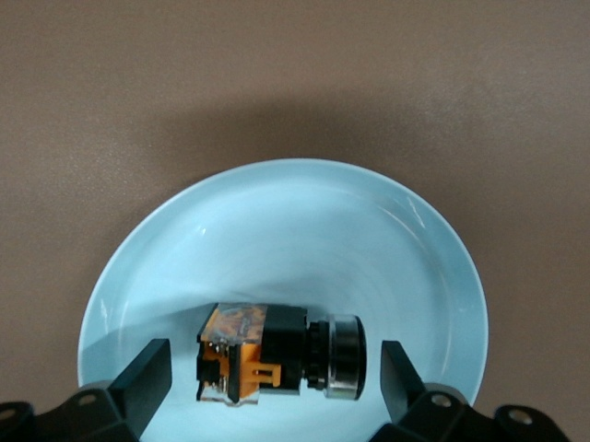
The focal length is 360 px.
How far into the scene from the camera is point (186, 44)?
14.8 centimetres

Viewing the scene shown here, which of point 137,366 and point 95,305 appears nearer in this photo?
point 137,366

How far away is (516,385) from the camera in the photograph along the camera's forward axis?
8.10 inches

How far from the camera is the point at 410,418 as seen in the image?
93mm

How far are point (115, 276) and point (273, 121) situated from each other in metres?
0.094

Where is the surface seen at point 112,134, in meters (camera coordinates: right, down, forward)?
(-0.079, -0.038, 0.151)

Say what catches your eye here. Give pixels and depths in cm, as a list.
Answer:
- shallow pale-blue round plate (277, 212): 15.9 cm
- orange switch (277, 354): 13.9 cm

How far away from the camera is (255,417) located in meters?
0.179

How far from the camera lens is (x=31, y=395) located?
0.167 meters

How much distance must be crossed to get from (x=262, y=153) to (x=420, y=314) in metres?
0.111

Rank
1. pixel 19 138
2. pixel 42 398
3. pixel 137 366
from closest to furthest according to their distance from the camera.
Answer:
1. pixel 137 366
2. pixel 19 138
3. pixel 42 398

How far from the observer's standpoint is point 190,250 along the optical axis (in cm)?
15.7

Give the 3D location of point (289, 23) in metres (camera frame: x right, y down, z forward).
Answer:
(-0.003, -0.087, 0.153)

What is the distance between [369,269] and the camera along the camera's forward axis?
17.2 centimetres

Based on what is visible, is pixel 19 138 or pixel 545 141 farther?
pixel 545 141

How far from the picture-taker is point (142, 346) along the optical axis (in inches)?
6.41

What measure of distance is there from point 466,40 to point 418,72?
27 mm

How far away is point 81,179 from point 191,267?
6.0 cm
